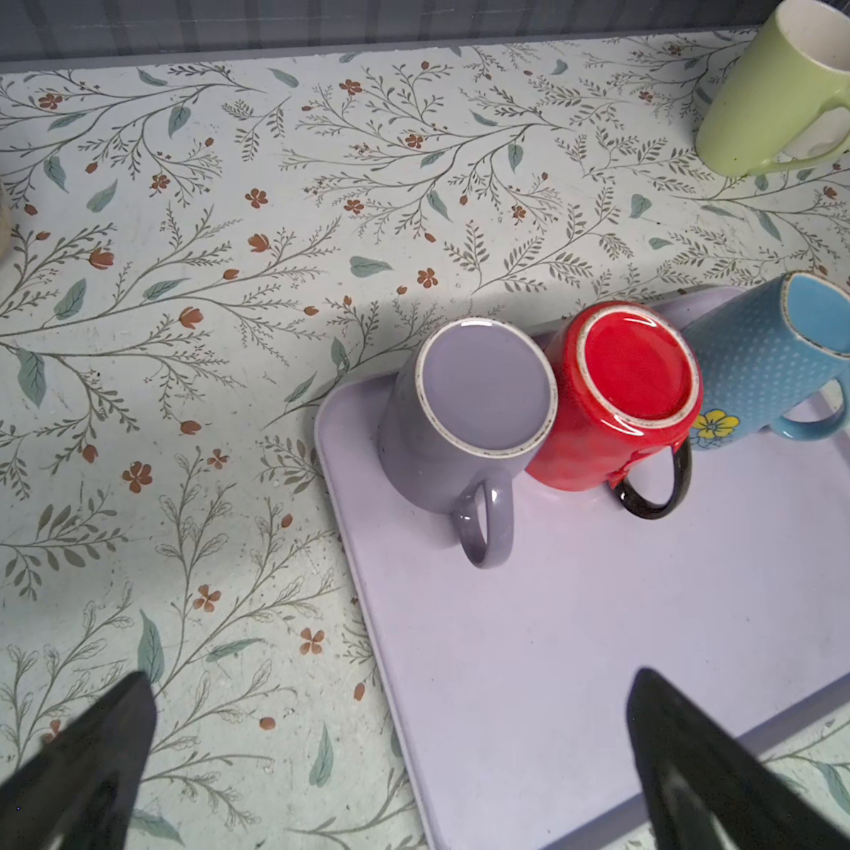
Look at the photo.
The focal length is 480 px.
Input: Split the photo with one vertical cut so the red mug at pixel (627, 376) and the purple mug at pixel (467, 420) land in different parts: is the red mug at pixel (627, 376) in the right or left part?
Output: right
Input: If the arm slides the red mug at pixel (627, 376) to the left in the image, does that move it away from or toward the purple mug at pixel (467, 420)?
Output: toward
Input: If this image were split down the middle into two tiles, which tile would lack the part of the lilac tray at pixel (779, 597), right or left?
Output: left
